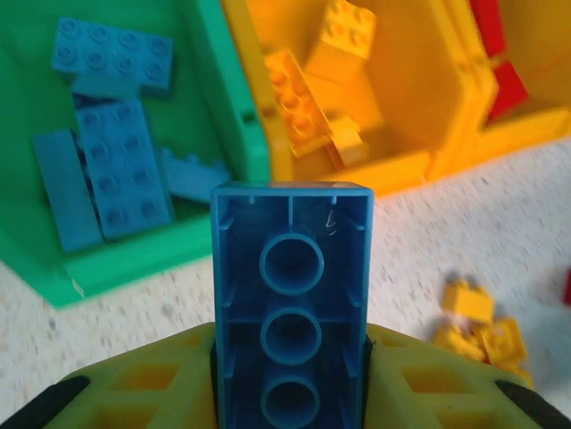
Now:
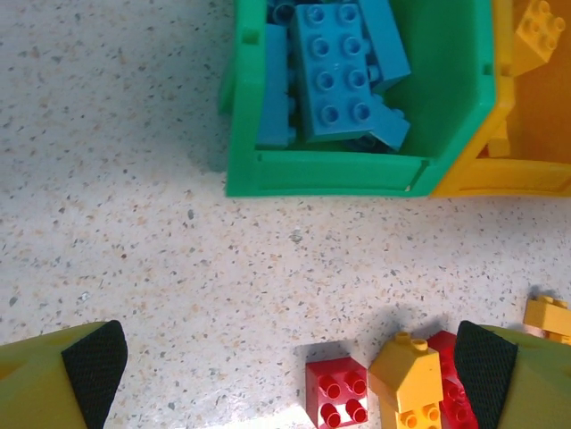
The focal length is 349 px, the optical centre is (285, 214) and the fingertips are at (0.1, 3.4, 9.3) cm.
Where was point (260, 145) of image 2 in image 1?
[69, 251]
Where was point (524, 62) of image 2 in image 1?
[345, 62]
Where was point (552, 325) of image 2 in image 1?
[468, 310]
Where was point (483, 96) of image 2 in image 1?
[252, 147]
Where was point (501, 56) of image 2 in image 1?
[260, 99]
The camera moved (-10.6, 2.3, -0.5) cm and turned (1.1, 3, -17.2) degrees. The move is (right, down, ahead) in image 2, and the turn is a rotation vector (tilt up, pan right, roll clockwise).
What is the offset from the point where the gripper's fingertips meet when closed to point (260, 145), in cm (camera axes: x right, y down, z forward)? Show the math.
Same point in image 1: (69, 251)
Lens distortion: small
With the camera's turn undone = (69, 251) rotated by (-1.1, -3, 17.2) degrees = (41, 188)
Parallax in x = 41 - 260 = -219 px
Pixels from centre = 41 - 285 = -244 px
Depth = (focal length × move right - pixels from centre × move ahead) / parallax = (349 × (-10.6) - (-244) × (-0.5)) / (-219) = (-3699.4 - 122) / (-219) = -3821.4 / (-219) = 17.4 cm
Right of the camera = (x - centre x) × depth / focal length = (260 - 285) × 17.4 / 349 = -1.2 cm
Down from the camera = (y - centre y) × depth / focal length = (145 - 214) × 17.4 / 349 = -3.4 cm
Offset = (right, down, depth) - fingertips = (-1.2, -3.4, 17.4) - (0.1, 3.4, 9.3) = (-1.3, -6.8, 8.1) cm
Is that point where the fingertips would close? no
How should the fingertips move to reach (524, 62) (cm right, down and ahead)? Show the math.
Same point in image 1: (345, 62)
Lens distortion: small
With the camera's turn undone = (345, 62) rotated by (-1.1, -3, 17.2) degrees = (367, 93)
Parallax in x = 367 - 524 = -157 px
Pixels from centre = 367 - 285 = 82 px
Depth = (focal length × move right - pixels from centre × move ahead) / parallax = (349 × (-10.6) - 82 × (-0.5)) / (-157) = (-3699.4 - (-41)) / (-157) = -3658.4 / (-157) = 23.3 cm
Right of the camera ≈ 16.2 cm
Down from the camera ≈ -10.3 cm
Offset = (right, down, depth) - fingertips = (16.2, -10.3, 23.3) - (0.1, 3.4, 9.3) = (16.1, -13.7, 14.0) cm
Is that point where the fingertips would close? no
